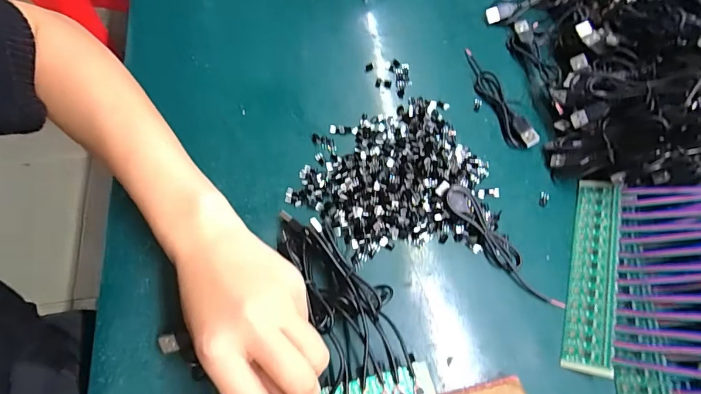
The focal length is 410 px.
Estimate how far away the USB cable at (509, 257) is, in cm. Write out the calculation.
Edges: (452, 185), (553, 307)
True size: about 12.7 cm
Apparent size = sqrt((553 - 452)^2 + (307 - 185)^2) = 158 px
Distance from the camera = focal length * true size / apparent size = 410 * 12.7 / 158 = 33.0 cm
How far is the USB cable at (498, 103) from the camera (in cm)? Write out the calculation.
Edges: (465, 50), (535, 145)
True size: about 11.6 cm
Apparent size = sqrt((535 - 465)^2 + (145 - 50)^2) = 118 px
Distance from the camera = focal length * true size / apparent size = 410 * 11.6 / 118 = 40.3 cm
